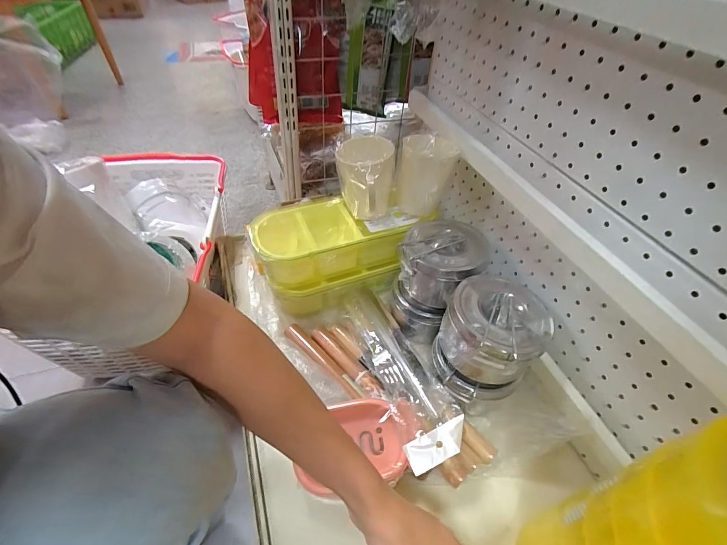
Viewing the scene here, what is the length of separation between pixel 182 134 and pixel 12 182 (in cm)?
128.3

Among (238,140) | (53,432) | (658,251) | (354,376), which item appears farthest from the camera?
(238,140)

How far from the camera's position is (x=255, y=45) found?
669mm

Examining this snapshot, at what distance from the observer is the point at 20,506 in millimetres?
215

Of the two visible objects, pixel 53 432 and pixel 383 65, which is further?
pixel 383 65

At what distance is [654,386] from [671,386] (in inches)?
0.67

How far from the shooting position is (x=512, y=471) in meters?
0.465

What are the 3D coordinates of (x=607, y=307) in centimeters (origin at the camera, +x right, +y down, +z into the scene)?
(26.7, 3.8, 39.3)

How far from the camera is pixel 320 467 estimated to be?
12.60 inches

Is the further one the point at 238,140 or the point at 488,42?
the point at 238,140

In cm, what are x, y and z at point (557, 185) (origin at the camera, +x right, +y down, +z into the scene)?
(22.6, -10.1, 41.9)

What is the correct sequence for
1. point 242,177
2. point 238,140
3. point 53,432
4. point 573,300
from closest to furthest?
point 53,432, point 573,300, point 242,177, point 238,140

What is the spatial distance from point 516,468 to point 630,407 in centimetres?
15.9

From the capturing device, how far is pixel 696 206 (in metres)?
0.298

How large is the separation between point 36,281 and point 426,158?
1.440ft

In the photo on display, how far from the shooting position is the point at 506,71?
0.451 m

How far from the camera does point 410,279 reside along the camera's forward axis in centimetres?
51.4

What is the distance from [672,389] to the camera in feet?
1.135

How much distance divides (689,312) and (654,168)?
13.0 centimetres

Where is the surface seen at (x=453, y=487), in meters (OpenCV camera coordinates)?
(0.111, 0.265, 0.444)

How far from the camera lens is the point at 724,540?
19.7 centimetres

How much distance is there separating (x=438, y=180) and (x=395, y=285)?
17.4 centimetres

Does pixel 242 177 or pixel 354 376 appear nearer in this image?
pixel 354 376
